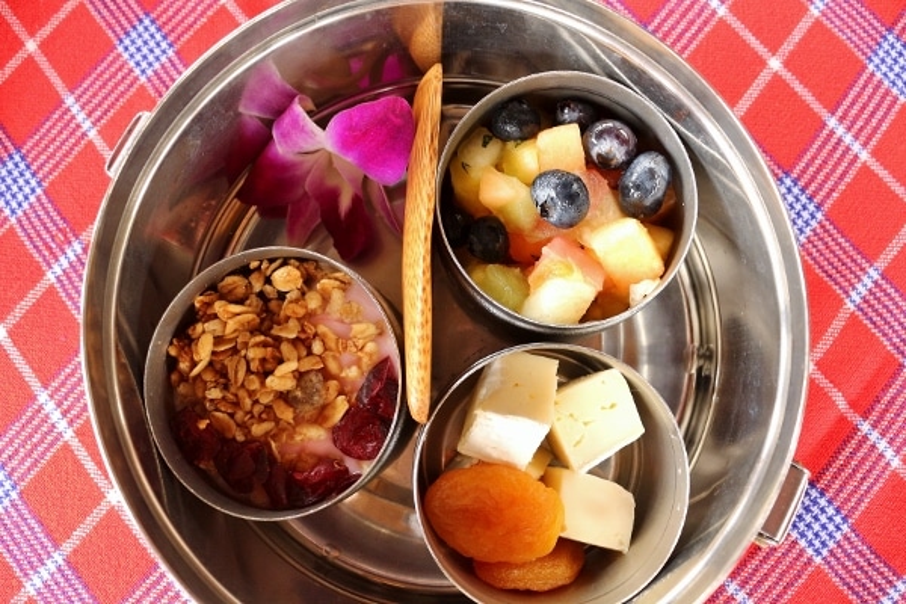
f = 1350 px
Need depth of the pineapple chunk at pixel 473,168 from the camera.
Options: 391cm | 40cm | 182cm | 85cm
Answer:
40cm
Checking: how far is the small metal bowl at pixel 166,391 from my camera right now?
Options: 24cm | 39cm
Answer:
39cm
Estimate the camera's range to point 237,474.
Options: 20cm | 39cm
Answer:
39cm
